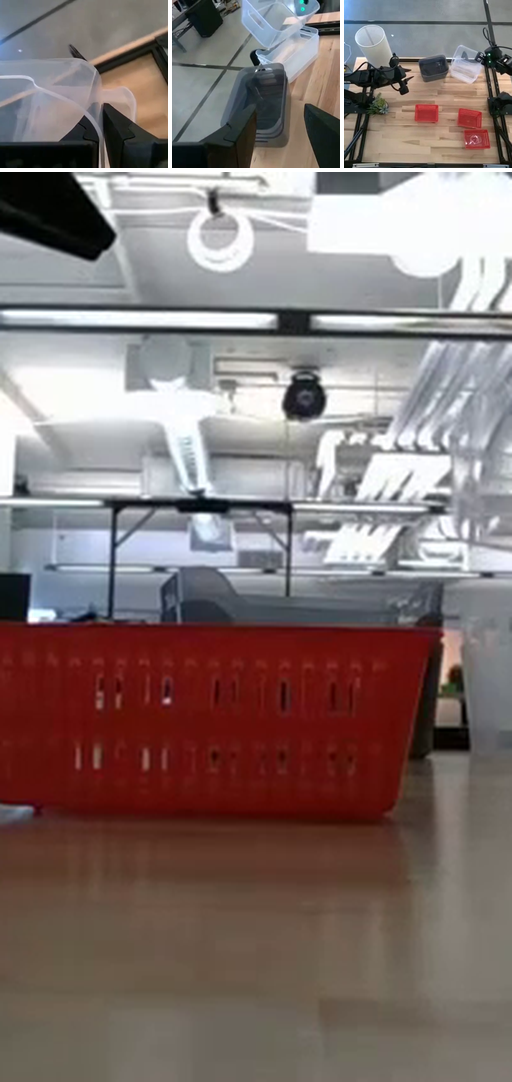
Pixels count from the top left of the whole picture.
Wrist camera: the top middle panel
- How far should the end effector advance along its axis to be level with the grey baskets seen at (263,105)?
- About 33.7 centimeters, forward only.
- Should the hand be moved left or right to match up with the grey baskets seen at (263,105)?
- For the grey baskets seen at (263,105), it's left.
